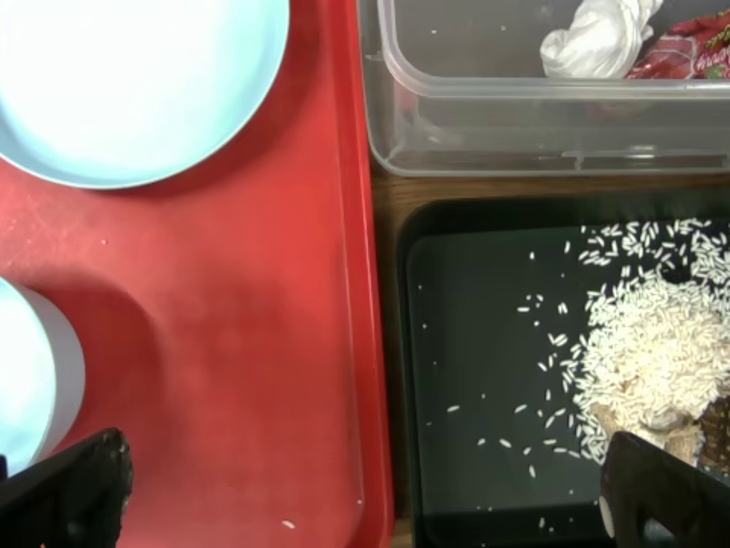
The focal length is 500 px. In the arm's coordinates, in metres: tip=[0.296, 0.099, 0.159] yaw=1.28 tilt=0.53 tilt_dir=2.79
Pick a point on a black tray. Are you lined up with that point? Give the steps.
Black tray: pixel (493, 306)
Spot straight below the gripper: (356, 370)
Offset right in the image: about 0.073 m
Offset up in the image: about 0.033 m
Image right, in the arm's axes = (cos(yaw), sin(yaw)) = (cos(1.28), sin(1.28)) = (0.287, 0.958)
Image up, in the arm's axes = (-sin(yaw), cos(yaw)) = (-0.958, 0.287)
Move = offset right * image right + offset up * image up = 0.073 * (0.287, 0.958) + 0.033 * (-0.958, 0.287) = (-0.011, 0.079) m
Goal = tip + move = (0.296, 0.099) + (-0.011, 0.079) = (0.285, 0.178) m
Distance to move = sqrt((-0.011)^2 + 0.079^2) = 0.080 m
Lined up (within 0.02 m)? 0.080 >= 0.02, so no
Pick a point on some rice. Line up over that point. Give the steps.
Rice: pixel (660, 358)
Spot straight below the gripper: (356, 370)
Offset right in the image: about 0.160 m
Offset up in the image: about 0.006 m
Image right, in the arm's axes = (cos(yaw), sin(yaw)) = (cos(1.28), sin(1.28)) = (0.287, 0.958)
Image up, in the arm's axes = (-sin(yaw), cos(yaw)) = (-0.958, 0.287)
Move = offset right * image right + offset up * image up = 0.160 * (0.287, 0.958) + 0.006 * (-0.958, 0.287) = (0.040, 0.155) m
Goal = tip + move = (0.296, 0.099) + (0.040, 0.155) = (0.336, 0.254) m
Distance to move = sqrt(0.040^2 + 0.155^2) = 0.160 m
Already lined up (within 0.02 m)? 0.160 >= 0.02, so no
